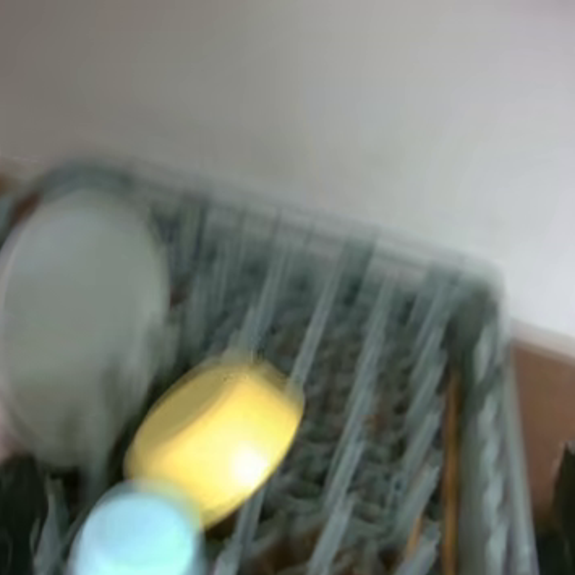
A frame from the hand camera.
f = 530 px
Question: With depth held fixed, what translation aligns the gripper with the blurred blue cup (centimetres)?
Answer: 8.1 centimetres left, 14.2 centimetres down

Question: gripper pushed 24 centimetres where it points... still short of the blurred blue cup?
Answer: No

